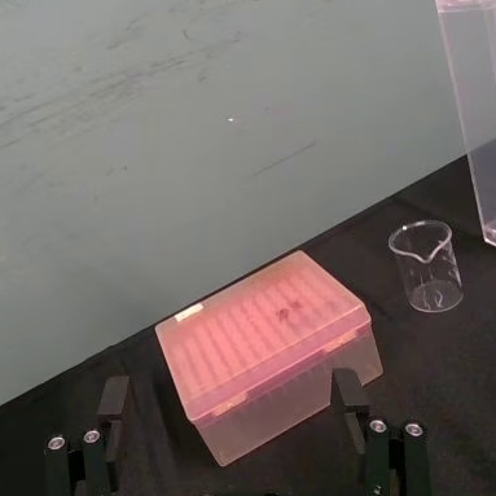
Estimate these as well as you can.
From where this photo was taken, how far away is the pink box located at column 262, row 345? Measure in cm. Roughly 29.7 cm.
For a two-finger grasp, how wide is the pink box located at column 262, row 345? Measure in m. Around 0.115 m across.
